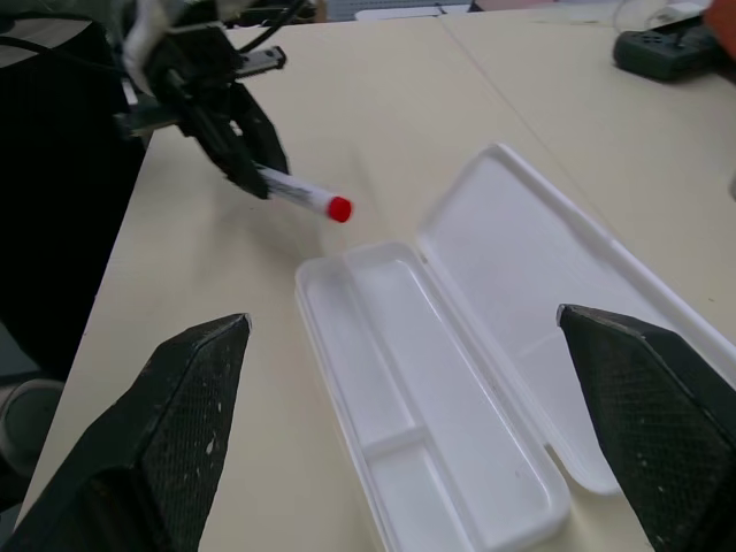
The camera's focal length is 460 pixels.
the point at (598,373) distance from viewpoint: 0.086 meters
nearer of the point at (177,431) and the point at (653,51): the point at (177,431)
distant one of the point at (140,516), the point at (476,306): the point at (476,306)
